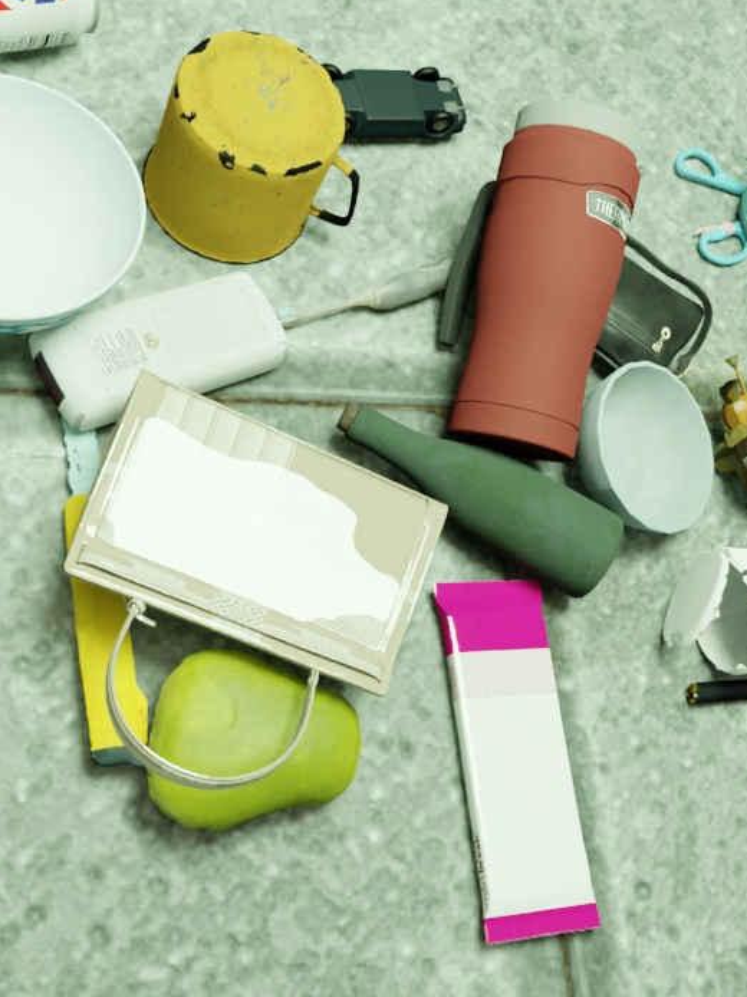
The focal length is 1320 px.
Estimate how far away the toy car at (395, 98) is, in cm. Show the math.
Edges: (322, 65), (465, 123)
Physical size parallel to the image plane ~ 9.9 cm
Size in the image = sqrt((465 - 322)**2 + (123 - 65)**2) = 154 px
Distance from the camera = focal length * physical size / size in the image = 1320 * 9.9 / 154 = 84.9 cm
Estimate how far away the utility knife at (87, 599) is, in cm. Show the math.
Edges: (78, 430), (124, 765)
Physical size parallel to the image plane ~ 17.4 cm
Size in the image = sqrt((124 - 78)**2 + (765 - 430)**2) = 338 px
Distance from the camera = focal length * physical size / size in the image = 1320 * 17.4 / 338 = 68.0 cm
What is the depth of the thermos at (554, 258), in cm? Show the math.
Edges: (588, 105), (504, 449)
Physical size parallel to the image plane ~ 21.1 cm
Size in the image = sqrt((588 - 504)**2 + (449 - 105)**2) = 354 px
Distance from the camera = focal length * physical size / size in the image = 1320 * 21.1 / 354 = 78.7 cm
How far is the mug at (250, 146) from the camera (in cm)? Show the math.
Edges: (250, 31), (250, 264)
Physical size parallel to the image plane ~ 13.5 cm
Size in the image = 264 - 31 = 233 px
Distance from the camera = focal length * physical size / size in the image = 1320 * 13.5 / 233 = 76.5 cm
